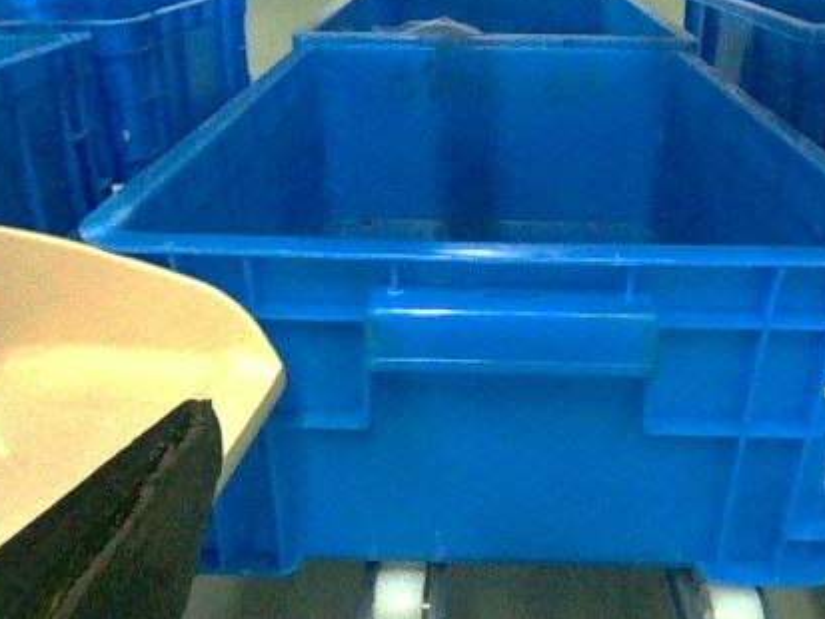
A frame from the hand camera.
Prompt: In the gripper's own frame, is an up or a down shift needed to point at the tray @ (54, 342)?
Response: Move down.

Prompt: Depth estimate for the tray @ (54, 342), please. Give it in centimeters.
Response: Somewhere near 29.2 centimeters.

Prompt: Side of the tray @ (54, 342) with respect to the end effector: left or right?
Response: I'm going with left.

